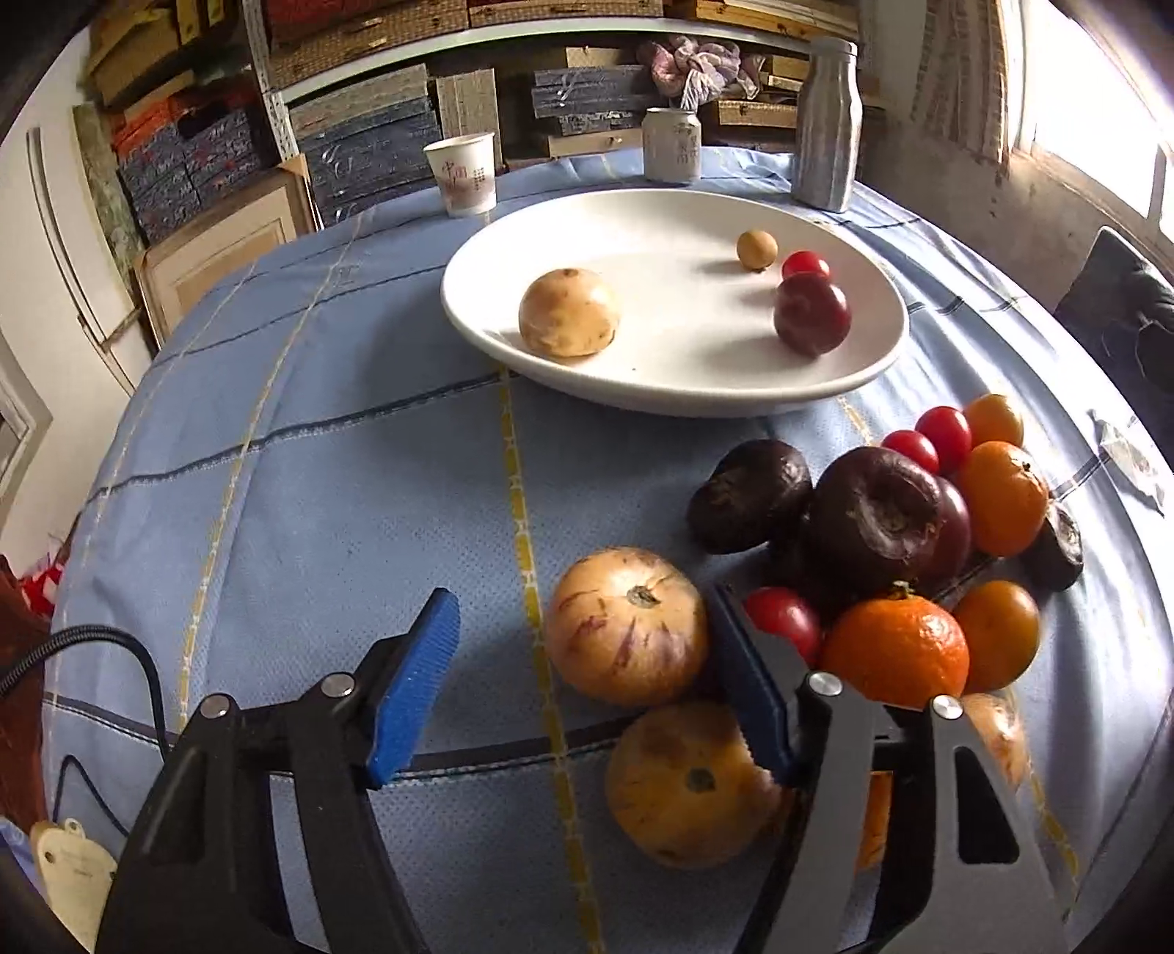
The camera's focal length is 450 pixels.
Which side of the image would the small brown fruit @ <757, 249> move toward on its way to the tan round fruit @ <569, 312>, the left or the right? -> left
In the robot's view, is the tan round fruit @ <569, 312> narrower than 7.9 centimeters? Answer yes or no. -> yes
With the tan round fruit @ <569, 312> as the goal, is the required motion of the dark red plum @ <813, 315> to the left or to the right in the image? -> left
